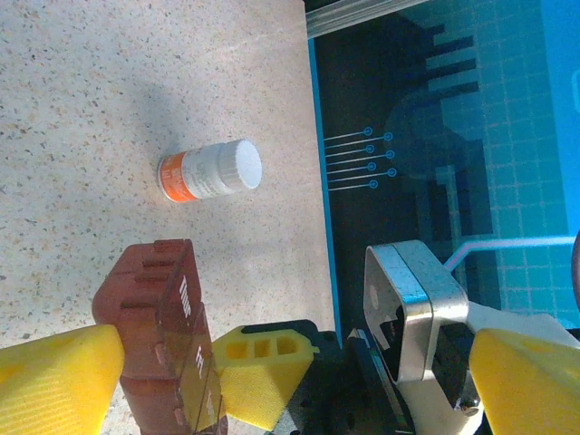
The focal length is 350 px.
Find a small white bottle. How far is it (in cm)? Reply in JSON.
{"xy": [218, 169], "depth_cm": 27.8}
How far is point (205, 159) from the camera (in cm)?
28.3
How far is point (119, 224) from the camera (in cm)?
26.6
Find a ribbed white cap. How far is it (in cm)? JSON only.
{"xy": [238, 159], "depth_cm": 27.6}
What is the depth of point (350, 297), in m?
0.736
